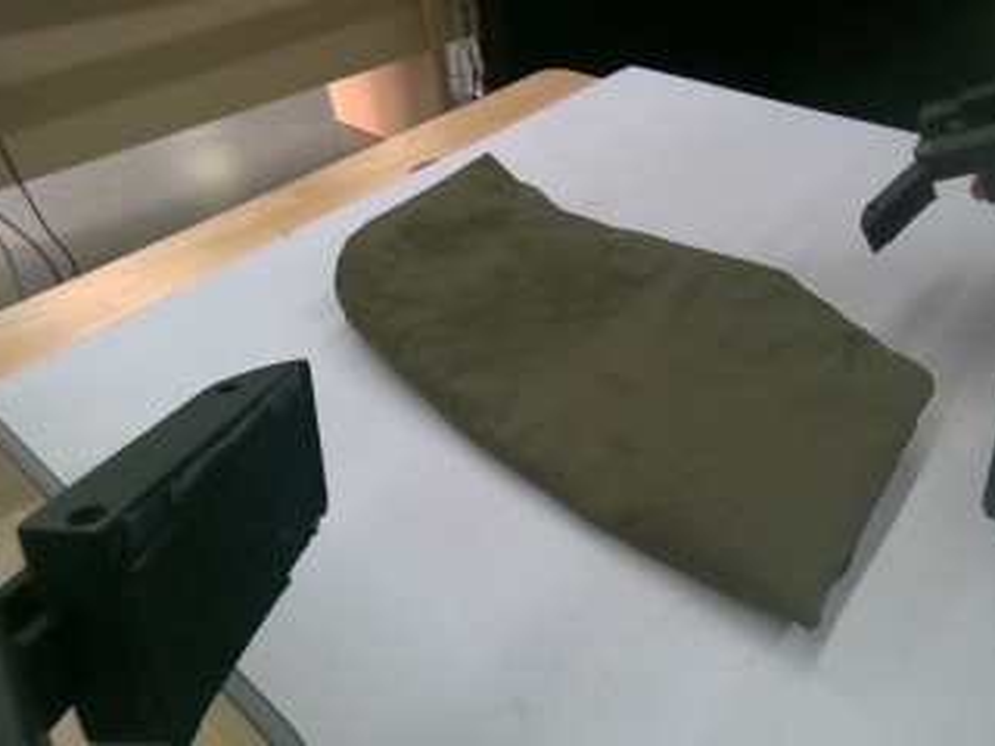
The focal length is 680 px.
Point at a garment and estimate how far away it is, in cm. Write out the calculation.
Position in the image: (638, 365)
Opposite edges: (355, 233), (878, 494)
Apparent size = √((878 - 355)² + (494 - 233)²) = 585 px
Real size ≈ 26.8 cm
Depth = focal length × real size / apparent size = 680 × 26.8 / 585 = 31.2 cm
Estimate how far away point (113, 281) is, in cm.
44.1
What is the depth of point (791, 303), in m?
0.316
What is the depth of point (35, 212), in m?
1.723
